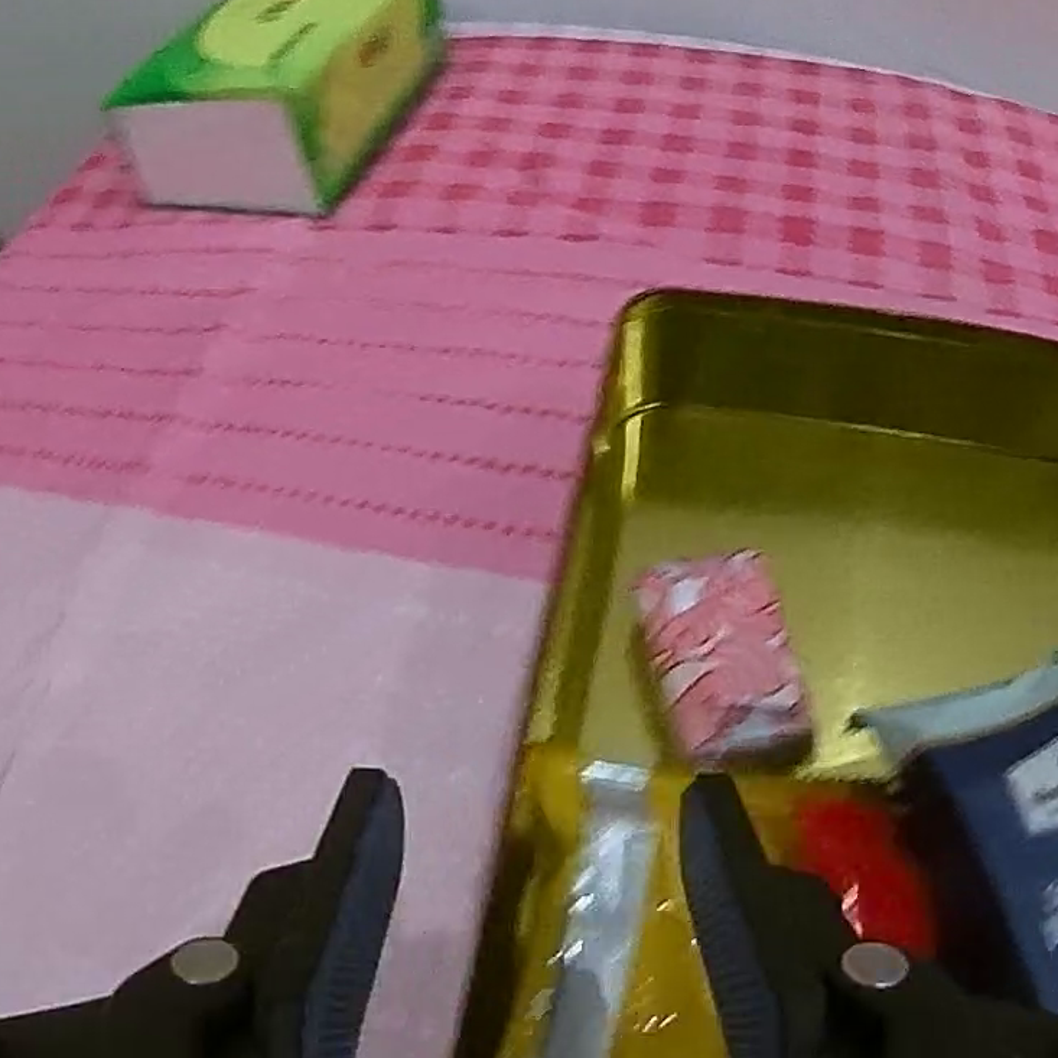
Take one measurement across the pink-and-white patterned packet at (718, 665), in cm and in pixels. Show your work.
Real span ≈ 3.2 cm
Edges: (650, 684), (791, 646)
Apparent span = sqrt((791 - 650)^2 + (684 - 646)^2) = 146 px
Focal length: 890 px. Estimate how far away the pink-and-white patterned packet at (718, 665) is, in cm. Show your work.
Distance from the camera = focal length * real span / apparent span = 890 * 3.2 / 146 = 19.5 cm
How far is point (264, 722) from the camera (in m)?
0.22
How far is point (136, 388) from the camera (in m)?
0.29
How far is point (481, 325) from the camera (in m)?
0.28
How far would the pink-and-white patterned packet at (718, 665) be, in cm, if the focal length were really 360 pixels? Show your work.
Distance from the camera = focal length * real span / apparent span = 360 * 3.2 / 146 = 7.9 cm
